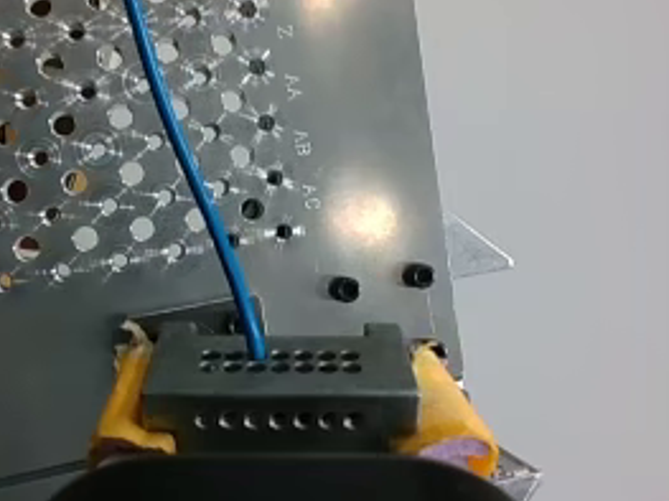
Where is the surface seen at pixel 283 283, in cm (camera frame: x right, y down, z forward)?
(-1.9, 1.2, 27.9)

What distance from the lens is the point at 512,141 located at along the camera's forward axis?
324 millimetres

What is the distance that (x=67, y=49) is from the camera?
10.05 inches

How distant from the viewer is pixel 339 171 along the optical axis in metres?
0.282

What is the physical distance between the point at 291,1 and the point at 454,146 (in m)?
0.089

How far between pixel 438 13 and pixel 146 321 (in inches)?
6.49

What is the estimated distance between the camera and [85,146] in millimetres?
258

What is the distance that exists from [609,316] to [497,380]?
0.057m

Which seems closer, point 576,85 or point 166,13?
point 166,13

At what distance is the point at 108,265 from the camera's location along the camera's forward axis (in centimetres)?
26.2

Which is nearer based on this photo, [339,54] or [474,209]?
[339,54]

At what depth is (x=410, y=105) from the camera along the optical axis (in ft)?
0.945

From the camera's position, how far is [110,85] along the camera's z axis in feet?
0.851

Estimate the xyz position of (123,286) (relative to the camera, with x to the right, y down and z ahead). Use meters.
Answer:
(-0.074, 0.012, 0.264)

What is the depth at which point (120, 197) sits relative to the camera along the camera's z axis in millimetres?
262

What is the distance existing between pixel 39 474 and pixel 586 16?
0.278 m

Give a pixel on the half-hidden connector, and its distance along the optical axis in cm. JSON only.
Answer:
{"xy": [281, 390], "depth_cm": 11.8}

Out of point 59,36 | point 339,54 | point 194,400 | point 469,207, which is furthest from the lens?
point 469,207
